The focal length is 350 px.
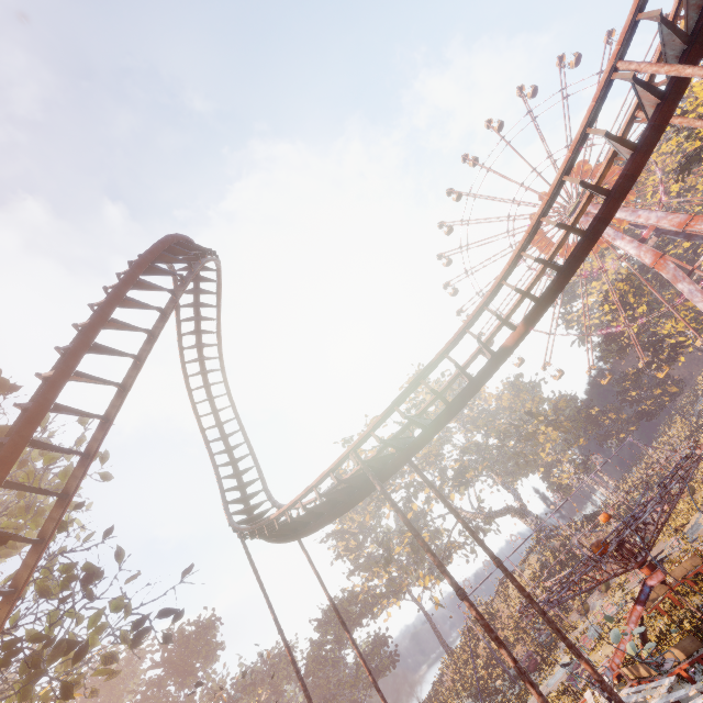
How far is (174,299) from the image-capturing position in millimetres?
11555

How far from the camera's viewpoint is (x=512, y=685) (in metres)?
25.9

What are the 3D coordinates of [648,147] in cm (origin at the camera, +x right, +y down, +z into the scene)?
(604, -414, 714)

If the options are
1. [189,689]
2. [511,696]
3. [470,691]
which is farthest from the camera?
[189,689]

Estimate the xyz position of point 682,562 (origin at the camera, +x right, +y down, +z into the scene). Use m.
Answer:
(14.43, 9.21, 15.31)

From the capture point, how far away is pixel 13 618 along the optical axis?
895 cm

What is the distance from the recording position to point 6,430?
11312 millimetres

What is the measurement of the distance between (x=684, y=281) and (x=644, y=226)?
35.3 feet

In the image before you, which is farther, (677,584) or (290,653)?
(677,584)

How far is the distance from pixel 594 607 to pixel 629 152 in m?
35.4

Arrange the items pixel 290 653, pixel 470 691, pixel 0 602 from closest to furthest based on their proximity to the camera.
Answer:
pixel 0 602 → pixel 290 653 → pixel 470 691

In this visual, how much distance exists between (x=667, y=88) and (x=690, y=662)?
15089 mm

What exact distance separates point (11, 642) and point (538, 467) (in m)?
77.1

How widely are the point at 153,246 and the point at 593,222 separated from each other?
13.0 metres

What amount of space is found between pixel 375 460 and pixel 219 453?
1364 centimetres

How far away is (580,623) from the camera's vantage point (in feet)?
86.3

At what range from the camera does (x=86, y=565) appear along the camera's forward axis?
8.94 m

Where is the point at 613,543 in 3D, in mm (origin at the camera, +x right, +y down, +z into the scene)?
(10528, 7703, 14125)

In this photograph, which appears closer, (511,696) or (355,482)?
(355,482)

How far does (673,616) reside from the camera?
1462cm

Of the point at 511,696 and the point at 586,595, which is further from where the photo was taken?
the point at 586,595

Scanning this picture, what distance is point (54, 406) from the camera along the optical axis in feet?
27.5

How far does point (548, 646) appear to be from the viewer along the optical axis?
28.3 metres
